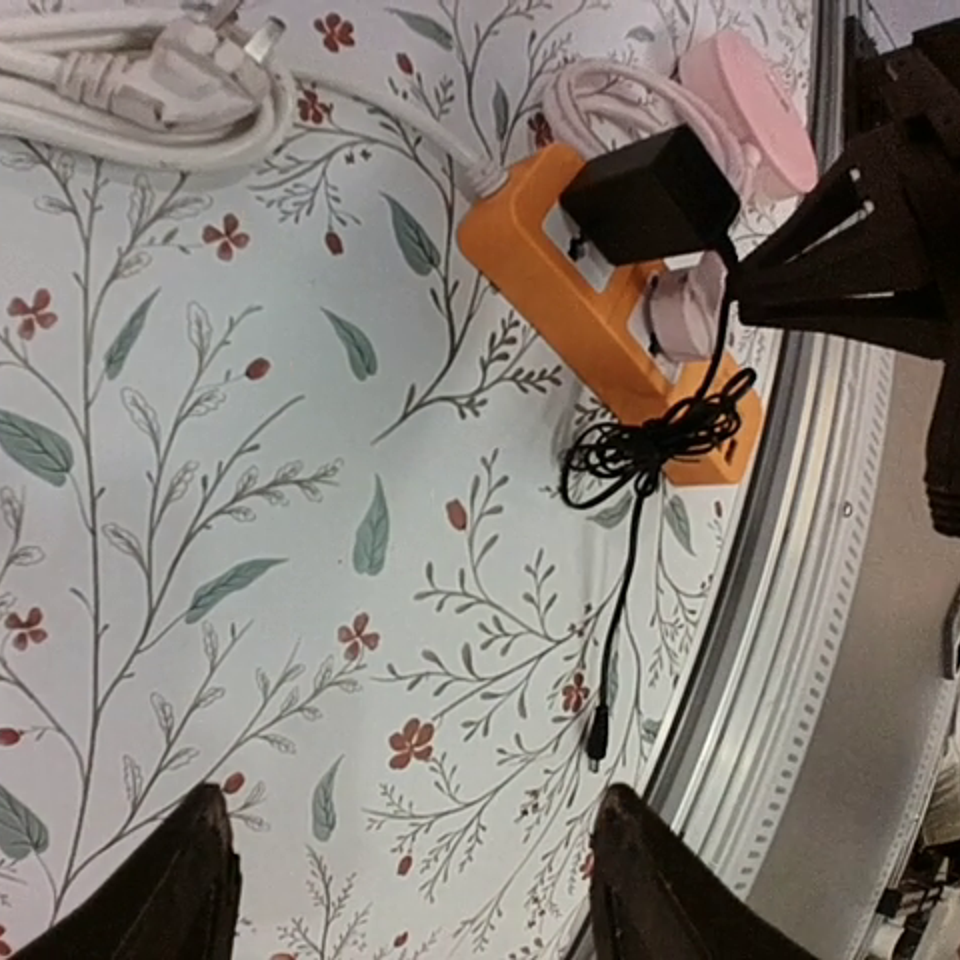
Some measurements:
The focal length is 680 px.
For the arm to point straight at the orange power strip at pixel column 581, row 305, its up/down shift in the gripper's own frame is 4 centimetres up.
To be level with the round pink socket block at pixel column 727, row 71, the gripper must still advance 27 centimetres.
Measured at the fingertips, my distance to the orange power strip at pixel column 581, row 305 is 18 centimetres.
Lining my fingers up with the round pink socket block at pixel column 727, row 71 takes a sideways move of 15 centimetres right.
